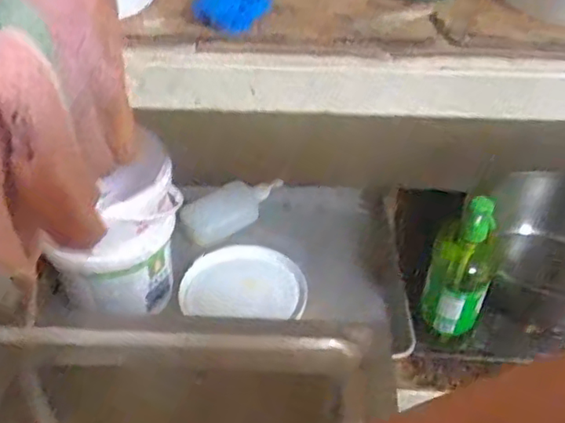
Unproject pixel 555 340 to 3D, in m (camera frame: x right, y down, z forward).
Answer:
(0.403, 0.191, 0.927)

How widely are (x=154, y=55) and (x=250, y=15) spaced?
10.5cm

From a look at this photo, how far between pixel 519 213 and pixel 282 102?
2.187 ft

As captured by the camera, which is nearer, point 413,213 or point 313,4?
point 313,4

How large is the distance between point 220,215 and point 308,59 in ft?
1.900

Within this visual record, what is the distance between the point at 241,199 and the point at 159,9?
1.664ft

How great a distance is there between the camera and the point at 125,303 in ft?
3.122

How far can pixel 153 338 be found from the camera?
79.3 cm

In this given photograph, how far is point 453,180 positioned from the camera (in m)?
1.092

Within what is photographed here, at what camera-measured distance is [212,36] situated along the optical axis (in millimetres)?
604

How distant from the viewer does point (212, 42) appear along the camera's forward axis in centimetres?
60.0

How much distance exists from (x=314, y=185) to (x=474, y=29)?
0.573 metres

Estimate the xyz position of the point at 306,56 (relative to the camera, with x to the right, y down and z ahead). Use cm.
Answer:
(2.3, -14.9, 59.7)

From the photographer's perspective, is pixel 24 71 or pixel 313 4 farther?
pixel 313 4

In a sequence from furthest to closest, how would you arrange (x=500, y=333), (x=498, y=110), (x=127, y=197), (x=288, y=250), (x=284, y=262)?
(x=288, y=250)
(x=284, y=262)
(x=500, y=333)
(x=127, y=197)
(x=498, y=110)

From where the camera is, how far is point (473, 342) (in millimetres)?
940

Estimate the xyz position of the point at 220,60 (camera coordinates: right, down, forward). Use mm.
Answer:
(-59, -145, 596)

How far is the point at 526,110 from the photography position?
1.965ft

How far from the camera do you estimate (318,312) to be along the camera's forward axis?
1.196 metres

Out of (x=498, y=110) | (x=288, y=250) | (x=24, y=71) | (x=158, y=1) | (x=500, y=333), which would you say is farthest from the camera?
(x=288, y=250)

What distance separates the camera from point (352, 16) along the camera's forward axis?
0.633 m

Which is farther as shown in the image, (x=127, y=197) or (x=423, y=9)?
(x=127, y=197)

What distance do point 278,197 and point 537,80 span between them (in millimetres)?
644
